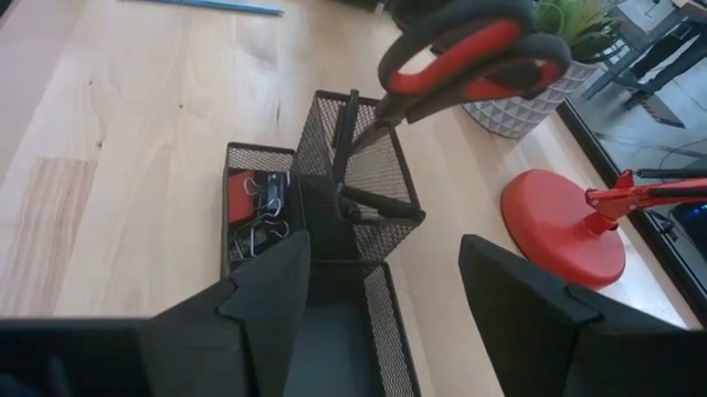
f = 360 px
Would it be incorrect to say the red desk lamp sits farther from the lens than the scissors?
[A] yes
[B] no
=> B
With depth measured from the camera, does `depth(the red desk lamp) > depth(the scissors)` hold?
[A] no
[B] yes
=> B
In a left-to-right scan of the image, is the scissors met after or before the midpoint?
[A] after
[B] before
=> A
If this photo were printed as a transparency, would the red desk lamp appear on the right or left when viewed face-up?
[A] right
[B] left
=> A
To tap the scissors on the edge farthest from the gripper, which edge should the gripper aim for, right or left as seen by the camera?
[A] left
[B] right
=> B
